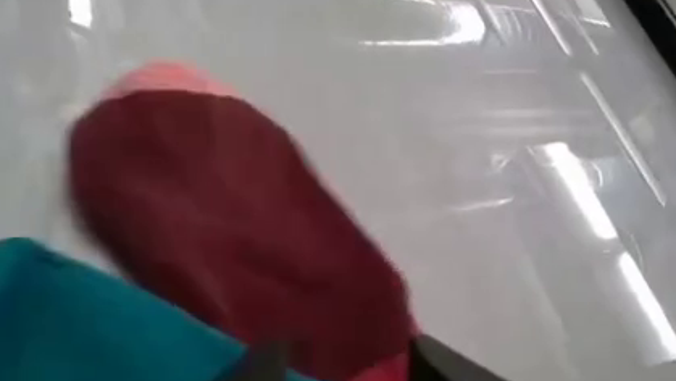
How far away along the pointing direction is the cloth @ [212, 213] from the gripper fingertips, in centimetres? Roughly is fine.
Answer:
8 cm
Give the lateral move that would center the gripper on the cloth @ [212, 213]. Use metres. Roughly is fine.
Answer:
0.04 m left
